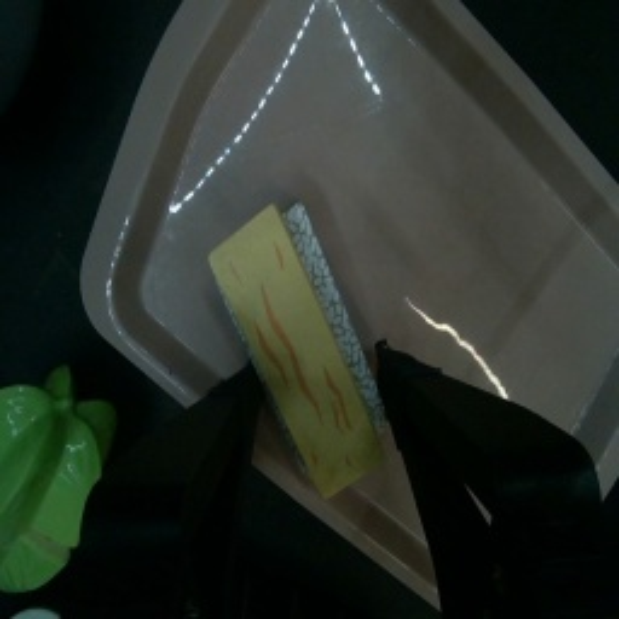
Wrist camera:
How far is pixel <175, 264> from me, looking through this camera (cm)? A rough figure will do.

16 cm

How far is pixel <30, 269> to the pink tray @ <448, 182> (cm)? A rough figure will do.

18 cm

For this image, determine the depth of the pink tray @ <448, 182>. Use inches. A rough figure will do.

6 in

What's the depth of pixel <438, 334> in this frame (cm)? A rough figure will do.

17 cm

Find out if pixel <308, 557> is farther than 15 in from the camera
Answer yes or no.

no

